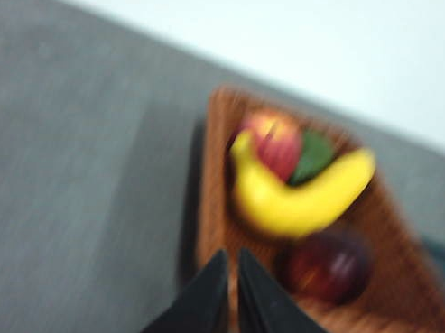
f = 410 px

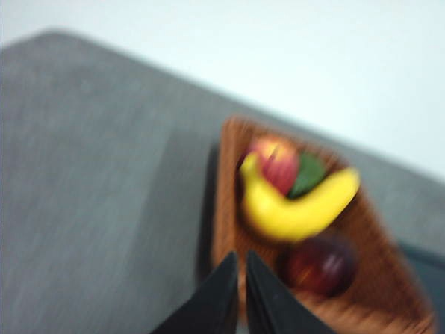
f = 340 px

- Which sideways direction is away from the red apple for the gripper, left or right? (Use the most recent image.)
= left
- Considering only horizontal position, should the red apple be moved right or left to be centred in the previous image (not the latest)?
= left
